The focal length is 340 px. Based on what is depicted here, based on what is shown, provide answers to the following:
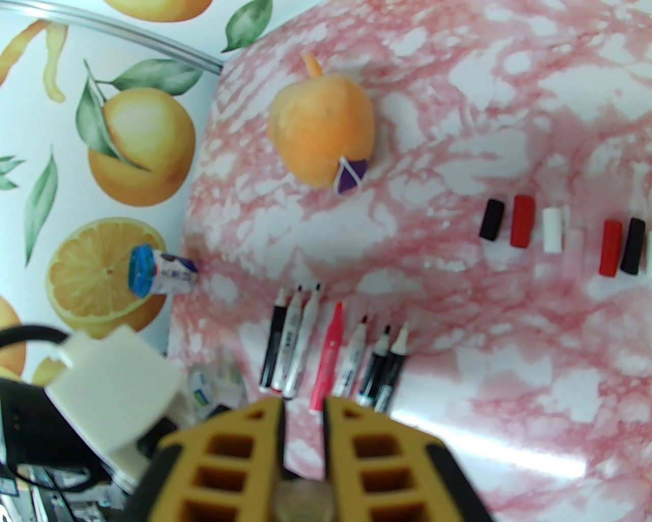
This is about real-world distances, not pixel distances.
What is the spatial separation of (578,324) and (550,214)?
0.268 feet

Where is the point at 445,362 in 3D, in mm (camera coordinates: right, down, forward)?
(113, 94, 246)

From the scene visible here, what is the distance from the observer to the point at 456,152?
267mm

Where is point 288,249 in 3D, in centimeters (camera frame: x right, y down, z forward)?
(-2.1, 0.4, 41.3)

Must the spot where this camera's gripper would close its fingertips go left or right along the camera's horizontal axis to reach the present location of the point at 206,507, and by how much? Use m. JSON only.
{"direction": "left", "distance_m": 0.021}

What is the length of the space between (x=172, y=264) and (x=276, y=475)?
53.5 centimetres

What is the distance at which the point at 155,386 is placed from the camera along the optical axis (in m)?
0.089

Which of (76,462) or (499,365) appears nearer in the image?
(76,462)

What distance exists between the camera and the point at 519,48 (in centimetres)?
22.0

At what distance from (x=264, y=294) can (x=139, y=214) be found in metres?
0.426

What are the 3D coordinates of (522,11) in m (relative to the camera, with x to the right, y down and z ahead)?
(0.214, -0.231, 0.212)

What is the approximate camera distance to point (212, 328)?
20.50 inches

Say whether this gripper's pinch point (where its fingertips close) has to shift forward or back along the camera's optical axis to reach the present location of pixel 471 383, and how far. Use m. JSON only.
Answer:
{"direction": "forward", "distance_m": 0.136}

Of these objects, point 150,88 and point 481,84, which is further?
point 150,88

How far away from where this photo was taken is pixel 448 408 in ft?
0.770

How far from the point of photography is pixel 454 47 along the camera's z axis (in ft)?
0.902

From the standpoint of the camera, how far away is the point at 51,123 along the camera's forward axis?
52.0 centimetres

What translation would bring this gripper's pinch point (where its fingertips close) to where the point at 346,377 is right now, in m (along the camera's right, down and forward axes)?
(0.036, 0.074, 0.212)

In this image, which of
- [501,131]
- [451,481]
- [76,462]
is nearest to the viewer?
[451,481]

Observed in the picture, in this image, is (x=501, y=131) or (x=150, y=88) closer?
(x=501, y=131)

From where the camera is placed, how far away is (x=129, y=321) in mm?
682

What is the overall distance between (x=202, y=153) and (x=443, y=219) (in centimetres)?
54.2

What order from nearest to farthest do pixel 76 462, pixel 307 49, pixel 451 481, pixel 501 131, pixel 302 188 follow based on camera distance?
1. pixel 451 481
2. pixel 76 462
3. pixel 501 131
4. pixel 302 188
5. pixel 307 49

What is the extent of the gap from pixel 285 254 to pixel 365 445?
35.0cm

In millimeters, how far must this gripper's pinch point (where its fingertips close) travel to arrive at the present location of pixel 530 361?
195

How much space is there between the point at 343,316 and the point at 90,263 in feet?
1.880

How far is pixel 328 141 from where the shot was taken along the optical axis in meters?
0.279
